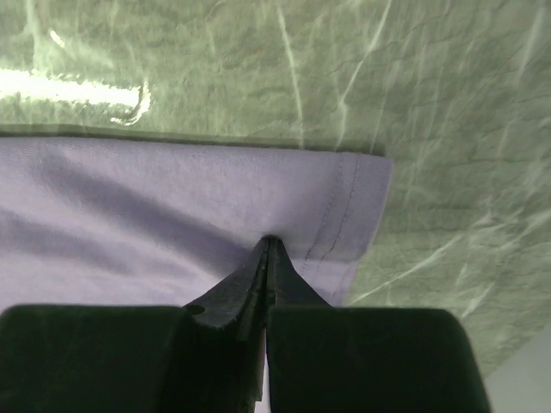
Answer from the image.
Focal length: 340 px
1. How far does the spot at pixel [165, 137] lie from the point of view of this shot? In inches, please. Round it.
Approximately 5 in
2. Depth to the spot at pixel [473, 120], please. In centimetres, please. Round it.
Approximately 12 cm
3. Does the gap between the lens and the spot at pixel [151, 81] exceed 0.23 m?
Nope
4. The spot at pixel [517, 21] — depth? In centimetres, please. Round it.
Approximately 10 cm
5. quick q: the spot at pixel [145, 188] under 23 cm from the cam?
Yep
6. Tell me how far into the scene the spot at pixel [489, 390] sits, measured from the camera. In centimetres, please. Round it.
Approximately 25 cm
